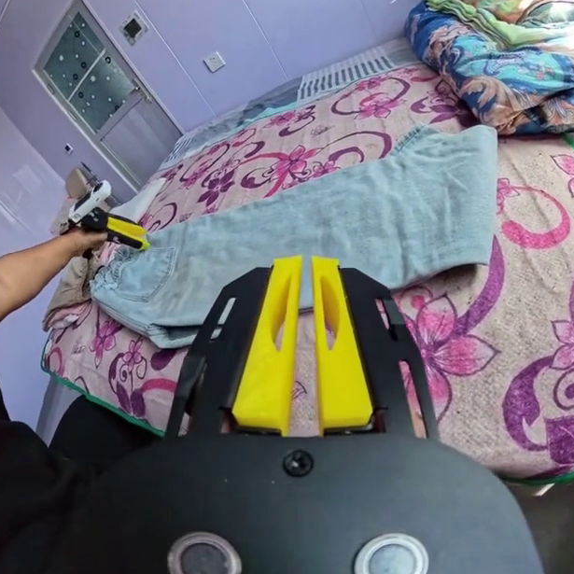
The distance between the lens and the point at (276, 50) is 109.8 cm.
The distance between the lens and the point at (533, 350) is 18.5 cm.
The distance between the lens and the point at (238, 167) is 74.7 cm.
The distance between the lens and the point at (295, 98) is 98.6 cm.
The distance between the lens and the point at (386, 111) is 55.1 cm.
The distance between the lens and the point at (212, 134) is 124.4 cm.
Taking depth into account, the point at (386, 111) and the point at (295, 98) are 62.7 cm apart.
